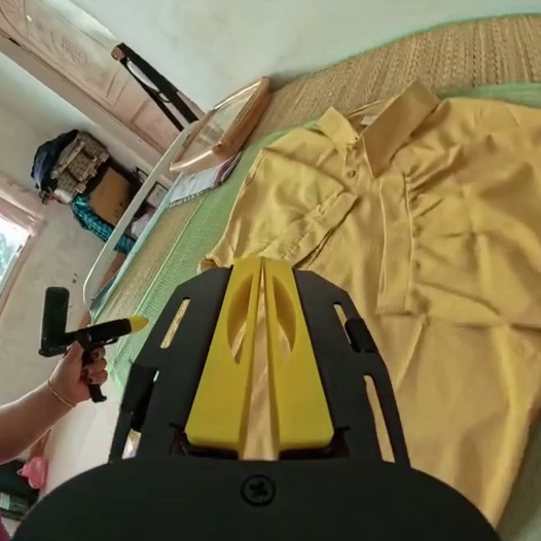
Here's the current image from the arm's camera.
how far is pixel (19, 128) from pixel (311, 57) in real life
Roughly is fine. 3280 mm
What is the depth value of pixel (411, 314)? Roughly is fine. 277 mm
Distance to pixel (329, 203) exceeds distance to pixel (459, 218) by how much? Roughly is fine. 168 mm
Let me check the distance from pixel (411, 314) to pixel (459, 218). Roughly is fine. 117 mm
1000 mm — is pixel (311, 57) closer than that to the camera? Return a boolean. true
